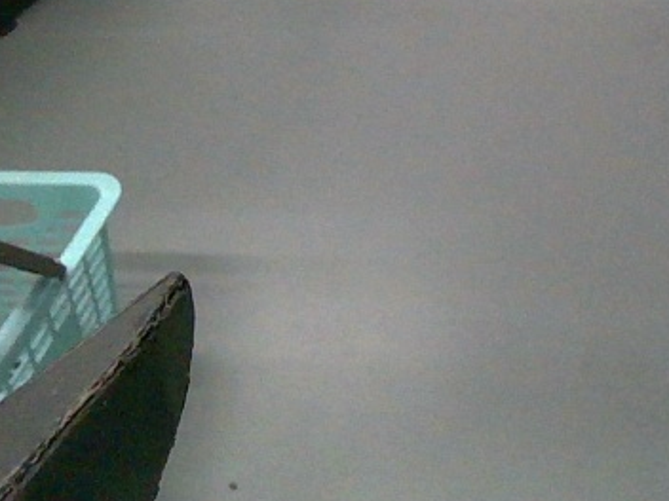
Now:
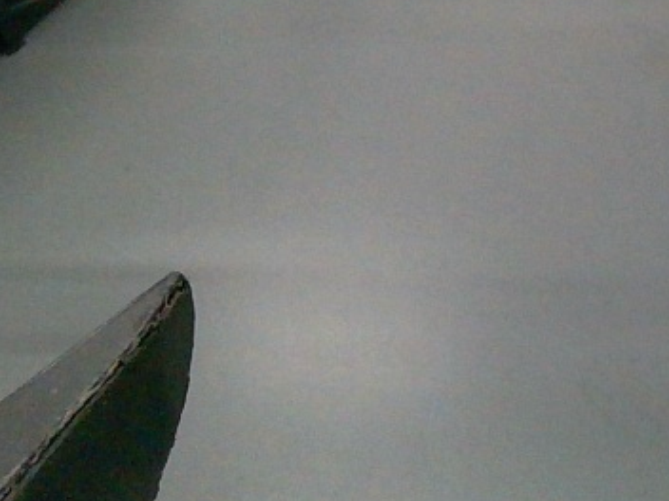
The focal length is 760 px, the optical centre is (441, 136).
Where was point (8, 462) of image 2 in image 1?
on the gripper
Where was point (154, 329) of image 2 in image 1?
on the gripper
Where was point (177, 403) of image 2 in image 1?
on the gripper
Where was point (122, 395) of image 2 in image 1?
on the gripper
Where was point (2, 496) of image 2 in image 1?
on the gripper
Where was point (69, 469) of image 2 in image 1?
on the gripper
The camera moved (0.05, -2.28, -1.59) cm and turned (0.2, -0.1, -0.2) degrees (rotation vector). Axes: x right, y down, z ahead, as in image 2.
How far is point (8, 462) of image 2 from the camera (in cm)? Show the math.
Same point in image 1: it moves with the camera, so can't triangulate
Depth ~ 6.6 cm
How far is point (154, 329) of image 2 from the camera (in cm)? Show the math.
Same point in image 1: it moves with the camera, so can't triangulate
Depth ~ 8.6 cm
